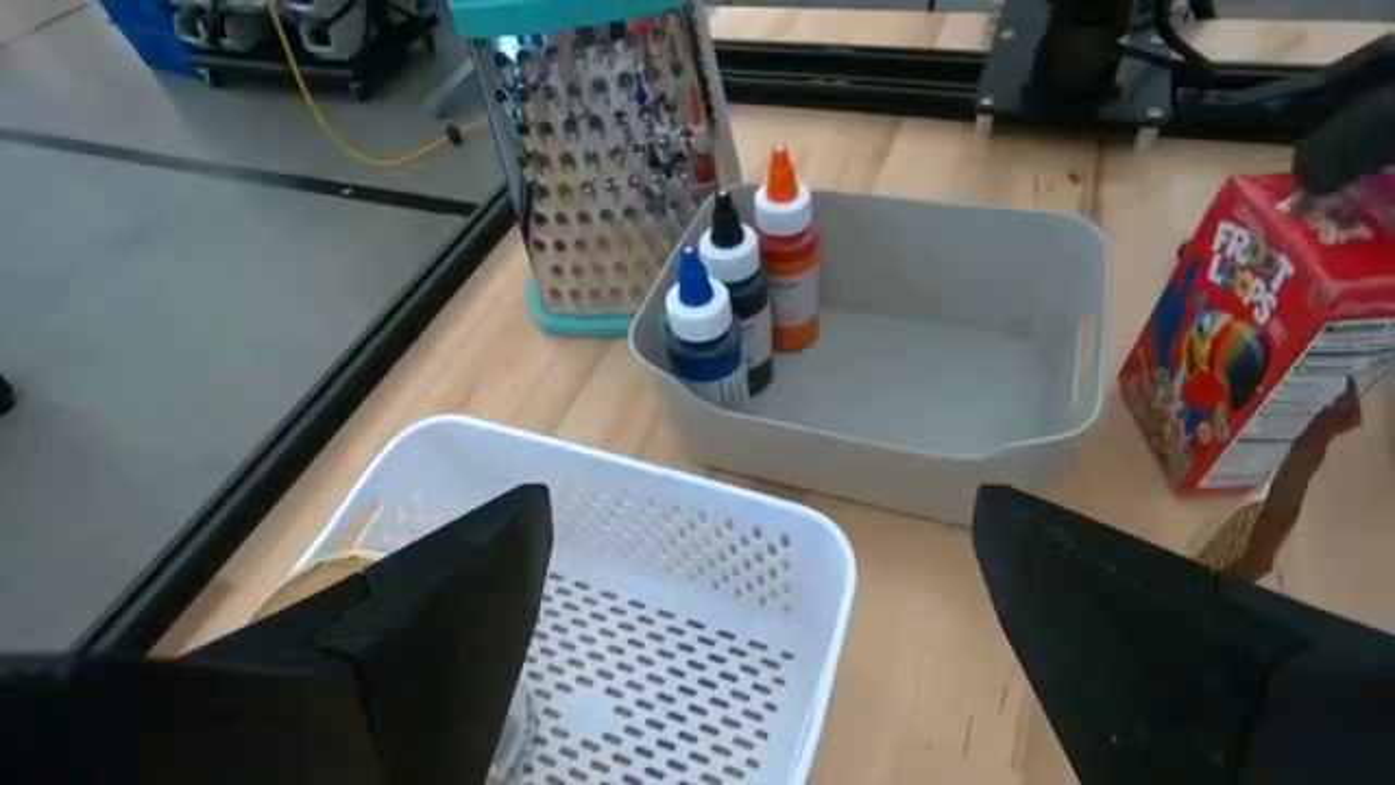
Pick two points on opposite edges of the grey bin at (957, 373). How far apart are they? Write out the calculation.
Physical size ≈ 15.5 cm
Opposite edges: (855, 501), (880, 196)
Size in pixels = √((880 − 855)² + (501 − 196)²) = 306 px
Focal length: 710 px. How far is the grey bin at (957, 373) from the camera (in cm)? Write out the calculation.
Depth = focal length × physical size ÷ size in pixels = 710 × 15.5 ÷ 306 = 36.0 cm
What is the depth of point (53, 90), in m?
3.093
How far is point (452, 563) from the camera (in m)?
0.077
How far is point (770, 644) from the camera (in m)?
0.300
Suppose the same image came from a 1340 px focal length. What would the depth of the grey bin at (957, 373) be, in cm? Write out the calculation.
Depth = focal length × physical size ÷ size in pixels = 1340 × 15.5 ÷ 306 = 67.9 cm
